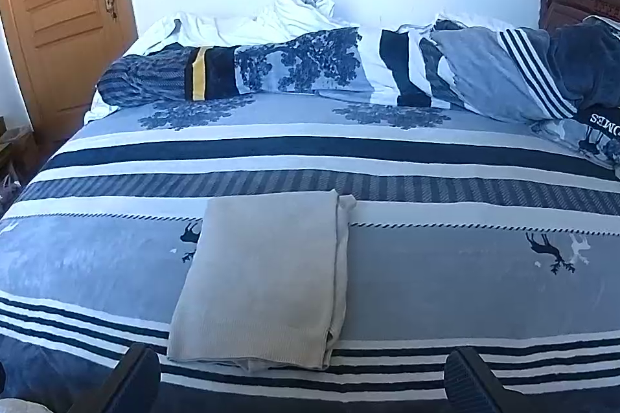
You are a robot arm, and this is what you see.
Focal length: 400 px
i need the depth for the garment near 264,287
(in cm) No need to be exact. 53
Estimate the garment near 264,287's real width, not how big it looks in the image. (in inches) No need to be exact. 9
